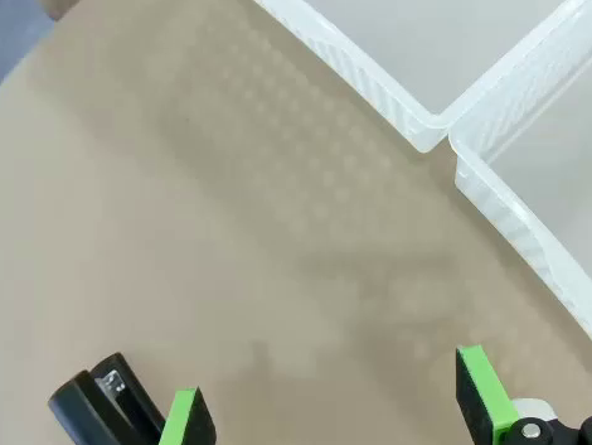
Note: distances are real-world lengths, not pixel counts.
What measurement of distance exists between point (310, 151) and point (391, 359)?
0.119 metres

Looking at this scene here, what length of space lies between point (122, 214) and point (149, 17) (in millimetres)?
139

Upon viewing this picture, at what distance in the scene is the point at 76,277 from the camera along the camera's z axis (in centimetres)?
25.2

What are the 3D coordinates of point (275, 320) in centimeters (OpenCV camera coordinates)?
(-1.1, 5.1, 23.2)

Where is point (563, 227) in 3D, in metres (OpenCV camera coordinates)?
(0.154, 0.001, 0.233)

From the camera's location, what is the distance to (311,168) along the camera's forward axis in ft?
0.810

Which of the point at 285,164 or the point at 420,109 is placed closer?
the point at 420,109

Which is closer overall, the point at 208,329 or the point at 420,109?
the point at 420,109

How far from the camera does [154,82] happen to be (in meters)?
0.271

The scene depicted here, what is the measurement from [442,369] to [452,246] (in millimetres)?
66

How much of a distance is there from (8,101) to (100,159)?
0.108 meters

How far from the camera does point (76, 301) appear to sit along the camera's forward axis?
9.82 inches

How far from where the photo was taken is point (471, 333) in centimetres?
22.1

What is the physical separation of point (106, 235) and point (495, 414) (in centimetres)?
22.9

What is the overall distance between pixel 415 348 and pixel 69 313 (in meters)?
0.200

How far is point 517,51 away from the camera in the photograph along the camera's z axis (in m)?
0.178

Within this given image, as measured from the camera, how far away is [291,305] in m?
0.232

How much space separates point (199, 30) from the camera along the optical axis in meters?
0.274

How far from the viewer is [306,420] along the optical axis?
0.721 feet

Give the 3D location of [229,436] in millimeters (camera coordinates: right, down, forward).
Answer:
(-36, 115, 226)
